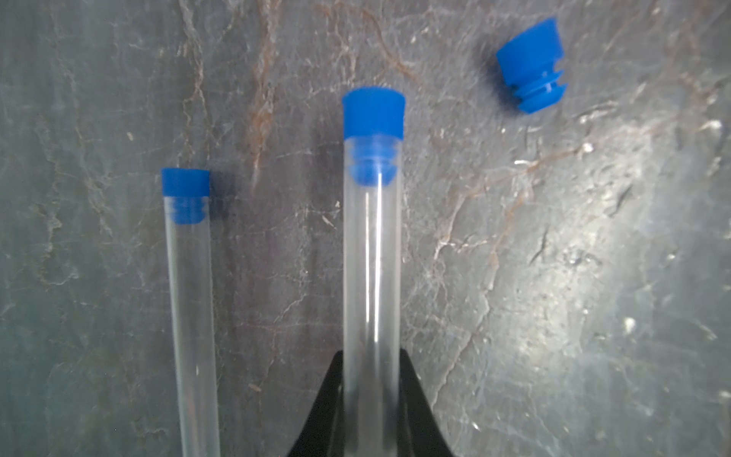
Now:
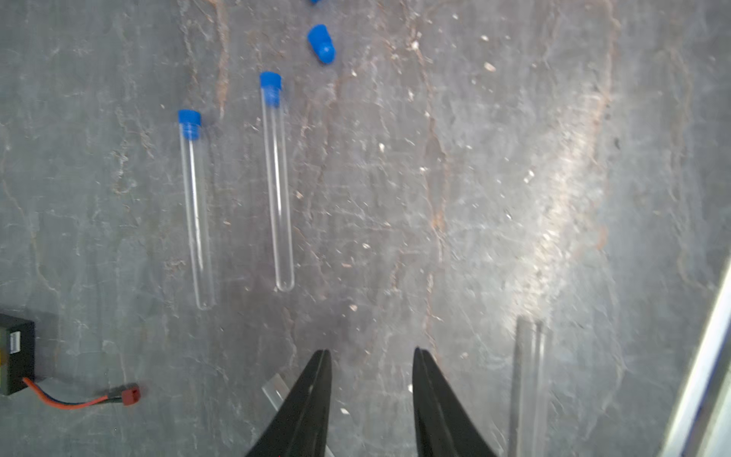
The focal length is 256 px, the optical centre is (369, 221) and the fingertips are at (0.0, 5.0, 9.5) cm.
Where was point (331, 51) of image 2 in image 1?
[558, 89]
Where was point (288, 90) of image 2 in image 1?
[414, 156]
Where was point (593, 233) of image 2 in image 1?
out of view
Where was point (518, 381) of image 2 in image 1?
out of view
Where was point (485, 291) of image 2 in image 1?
out of view
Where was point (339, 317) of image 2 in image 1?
out of view
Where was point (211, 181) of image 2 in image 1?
[226, 305]
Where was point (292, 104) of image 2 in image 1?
[420, 187]
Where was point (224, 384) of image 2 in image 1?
out of view
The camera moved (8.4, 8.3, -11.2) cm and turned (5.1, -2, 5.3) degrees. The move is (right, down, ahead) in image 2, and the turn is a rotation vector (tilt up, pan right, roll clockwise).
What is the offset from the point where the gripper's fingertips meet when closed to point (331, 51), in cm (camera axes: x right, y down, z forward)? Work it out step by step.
In image 1: (558, 89)
Lens distortion: small
With the camera's turn undone = (558, 89) rotated by (-5.1, 2, -5.3) degrees = (552, 97)
Parallax in x = 552 − 331 = 221 px
Pixels from centre = 552 − 369 = 183 px
Depth = (focal length × move right − pixels from centre × move ahead) / parallax = (256 × 8.4 − 183 × (-11.2)) / 221 = (2150.4 − (-2049.6)) / 221 = 4200 / 221 = 19.0 cm
Right of the camera ≈ -2.8 cm
Down from the camera ≈ -11.9 cm
Offset = (right, down, depth) − fingertips = (-2.8, -11.9, 19.0) − (0.0, 5.0, 9.5) = (-2.8, -16.9, 9.5) cm
Is that point where the fingertips would close? no
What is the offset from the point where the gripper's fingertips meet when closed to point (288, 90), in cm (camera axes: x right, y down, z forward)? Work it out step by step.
In image 1: (414, 156)
Lens distortion: small
With the camera's turn undone = (414, 156) rotated by (-5.1, 2, -5.3) degrees = (417, 175)
Parallax in x = 417 − 288 = 129 px
Pixels from centre = 417 − 369 = 48 px
Depth = (focal length × move right − pixels from centre × move ahead) / parallax = (256 × 8.4 − 48 × (-11.2)) / 129 = (2150.4 − (-537.6)) / 129 = 2688 / 129 = 20.8 cm
Right of the camera ≈ -6.7 cm
Down from the camera ≈ -10.0 cm
Offset = (right, down, depth) − fingertips = (-6.7, -10.0, 20.8) − (0.0, 5.0, 9.5) = (-6.7, -15.0, 11.3) cm
Is that point where the fingertips would close? no
